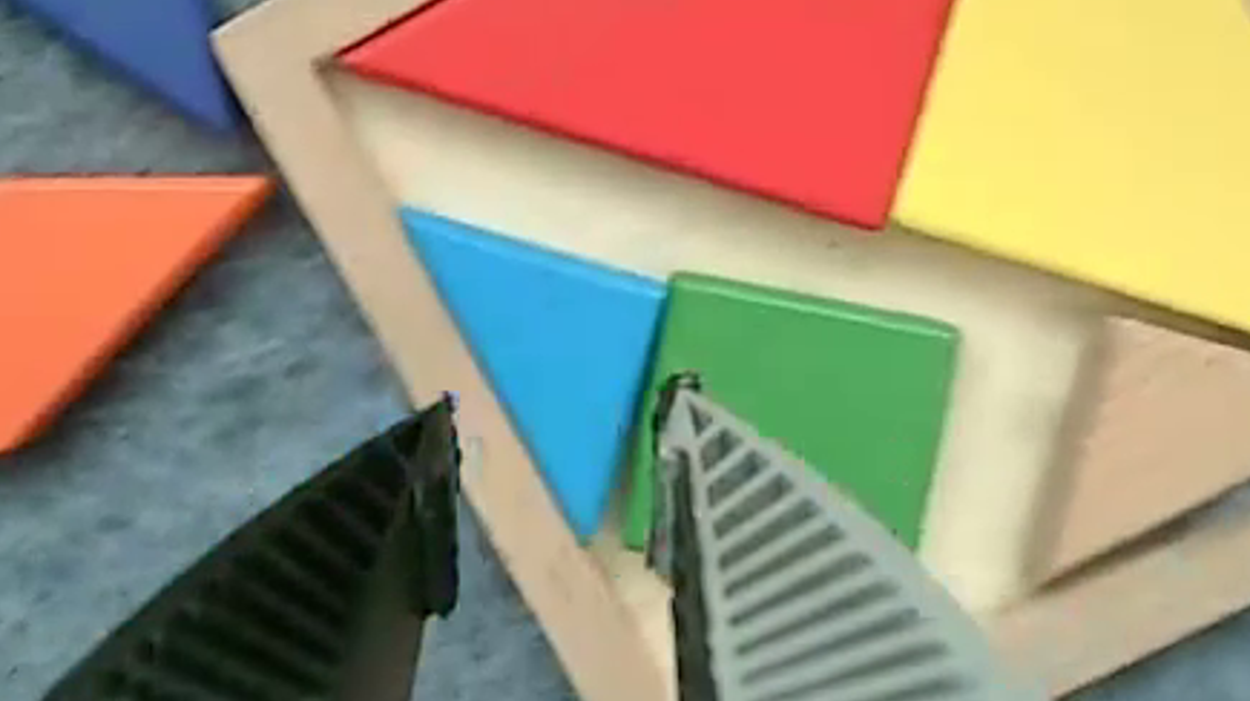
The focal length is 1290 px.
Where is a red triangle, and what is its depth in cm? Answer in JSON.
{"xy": [737, 30], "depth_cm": 15.3}
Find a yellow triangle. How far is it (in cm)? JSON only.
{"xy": [1119, 139], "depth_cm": 15.1}
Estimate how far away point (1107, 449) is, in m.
0.15
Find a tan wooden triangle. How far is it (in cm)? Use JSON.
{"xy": [1191, 418], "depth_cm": 15.3}
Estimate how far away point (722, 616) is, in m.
0.09
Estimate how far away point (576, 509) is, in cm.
15.9
